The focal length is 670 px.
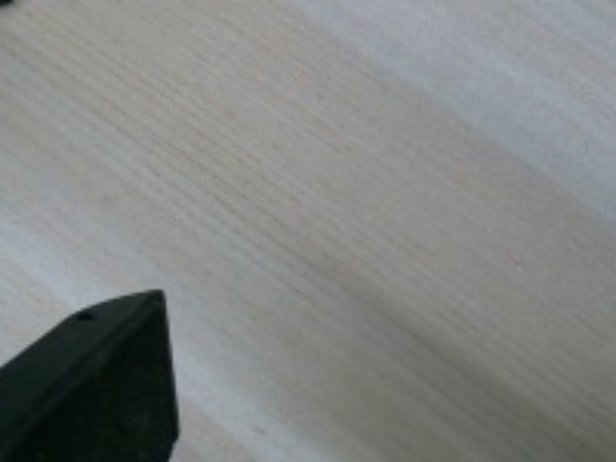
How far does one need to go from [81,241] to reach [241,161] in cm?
3.9

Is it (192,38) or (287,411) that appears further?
(192,38)

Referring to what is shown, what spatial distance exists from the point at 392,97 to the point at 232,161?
0.04 meters

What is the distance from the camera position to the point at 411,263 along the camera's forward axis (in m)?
0.14

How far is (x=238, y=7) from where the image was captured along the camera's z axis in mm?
156

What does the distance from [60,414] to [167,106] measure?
0.10m

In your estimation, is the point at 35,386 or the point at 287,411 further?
the point at 287,411

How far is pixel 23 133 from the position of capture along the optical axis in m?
0.16

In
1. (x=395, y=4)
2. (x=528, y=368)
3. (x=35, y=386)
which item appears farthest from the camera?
(x=395, y=4)

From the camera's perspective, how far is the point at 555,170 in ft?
0.43

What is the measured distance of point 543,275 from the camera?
0.13m

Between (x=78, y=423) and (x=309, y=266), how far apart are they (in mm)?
74

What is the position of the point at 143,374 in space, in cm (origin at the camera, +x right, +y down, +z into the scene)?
(-2.0, 1.8, 8.7)

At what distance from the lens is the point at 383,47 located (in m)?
0.15

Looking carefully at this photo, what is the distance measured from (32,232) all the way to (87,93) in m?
0.03

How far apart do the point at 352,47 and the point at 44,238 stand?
0.259 feet

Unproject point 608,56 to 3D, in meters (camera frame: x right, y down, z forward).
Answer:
(0.063, -0.037, 0.134)

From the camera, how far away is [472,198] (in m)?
0.14

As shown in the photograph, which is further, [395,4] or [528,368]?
[395,4]

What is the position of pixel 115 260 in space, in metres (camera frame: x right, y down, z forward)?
(-0.040, 0.007, 0.152)

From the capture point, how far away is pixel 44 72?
16.4 cm

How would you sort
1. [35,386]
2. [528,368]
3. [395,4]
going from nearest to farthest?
[35,386], [528,368], [395,4]

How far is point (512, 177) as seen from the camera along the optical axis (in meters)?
0.13
